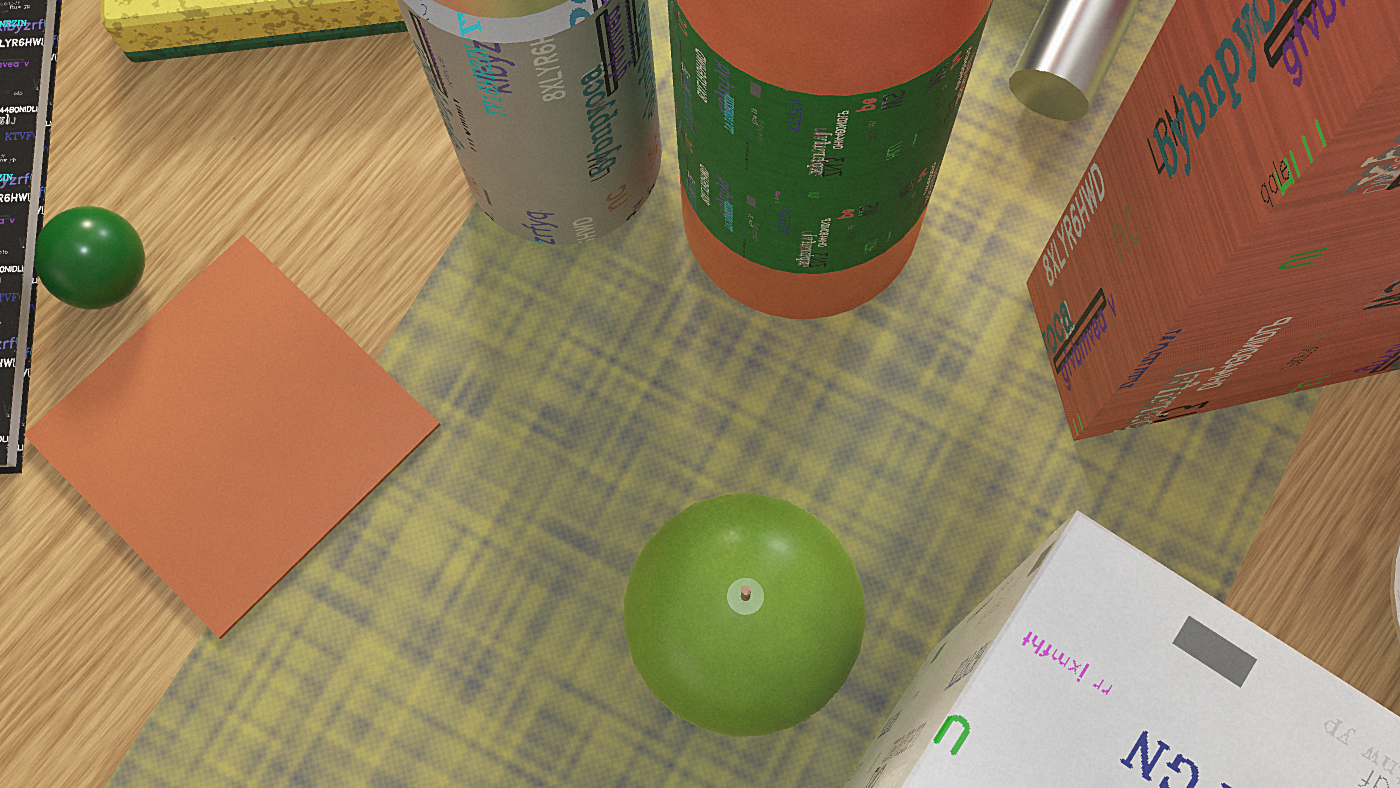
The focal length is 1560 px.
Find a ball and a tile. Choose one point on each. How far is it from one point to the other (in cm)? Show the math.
Ball: pixel (89, 257), depth ≈ 46.4 cm
Tile: pixel (231, 434), depth ≈ 47.4 cm
Gap in the image plane ≈ 6.6 cm
Depth gap = 47.4 − 46.4 = 1.0 cm
Straight-line distance = √(gap in the image plane² + depth gap²) = √(6.6² + 1.0²) = 6.7 cm
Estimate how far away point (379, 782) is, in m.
0.447
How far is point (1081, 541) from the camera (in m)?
0.264
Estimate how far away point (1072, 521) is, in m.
0.266
